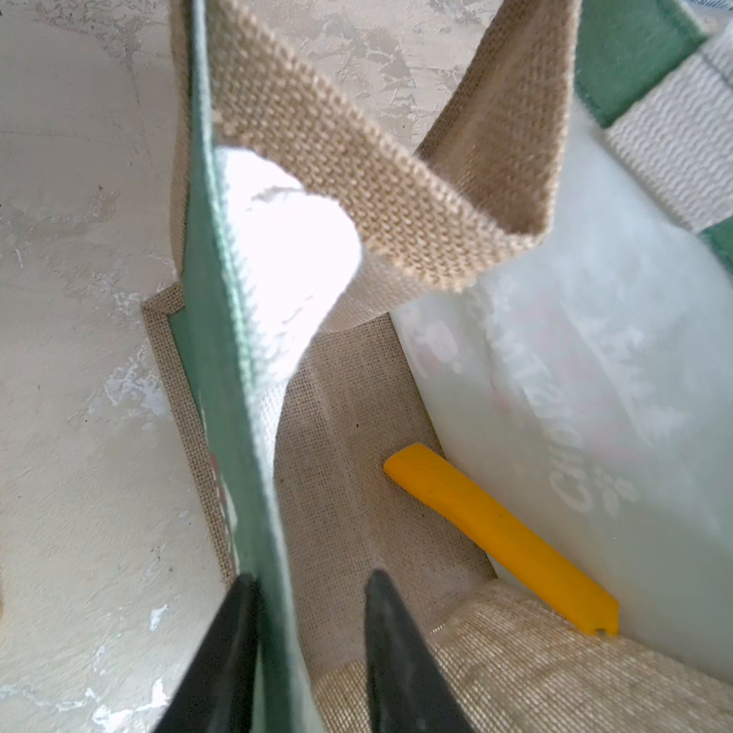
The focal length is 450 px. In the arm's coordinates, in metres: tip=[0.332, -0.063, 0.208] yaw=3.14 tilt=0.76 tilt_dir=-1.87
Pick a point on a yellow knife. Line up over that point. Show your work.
Yellow knife: at (499, 537)
Spot straight below the gripper: (230, 506)
Gap right in the image: about 0.146 m
Gap up in the image: about -0.015 m
Image right, in the arm's axes = (cos(yaw), sin(yaw)) = (cos(3.14), sin(3.14)) = (-1.000, 0.002)
Image up, in the arm's axes = (-sin(yaw), cos(yaw)) = (-0.002, -1.000)
Move = gap right * image right + gap up * image up = 0.146 * (-1.000, 0.002) + (-0.015) * (-0.002, -1.000) = (-0.146, 0.015) m
Goal = tip + move = (0.332, -0.063) + (-0.146, 0.015) = (0.186, -0.048) m
Distance to move = sqrt((-0.146)^2 + 0.015^2) = 0.147 m
Lined up already (within 0.02 m)? 0.147 >= 0.02, so no
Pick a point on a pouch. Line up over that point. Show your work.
Pouch: at (390, 176)
Spot straight below the gripper: (230, 506)
Gap right in the image: about 0.005 m
Gap up in the image: about 0.071 m
Image right, in the arm's axes = (cos(yaw), sin(yaw)) = (cos(3.14), sin(3.14)) = (-1.000, 0.002)
Image up, in the arm's axes = (-sin(yaw), cos(yaw)) = (-0.002, -1.000)
Move = gap right * image right + gap up * image up = 0.005 * (-1.000, 0.002) + 0.071 * (-0.002, -1.000) = (-0.005, -0.071) m
Goal = tip + move = (0.332, -0.063) + (-0.005, -0.071) = (0.327, -0.134) m
Distance to move = sqrt((-0.005)^2 + (-0.071)^2) = 0.071 m
Lined up already (within 0.02 m)? 0.071 >= 0.02, so no
